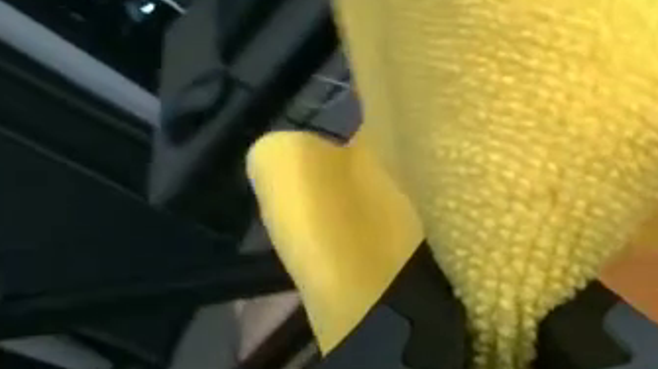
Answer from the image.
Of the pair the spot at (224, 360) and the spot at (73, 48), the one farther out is the spot at (73, 48).
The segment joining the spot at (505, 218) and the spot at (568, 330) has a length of 19mm.
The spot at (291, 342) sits 480mm from the camera.
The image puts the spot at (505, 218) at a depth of 81mm.
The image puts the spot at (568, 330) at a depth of 66mm.
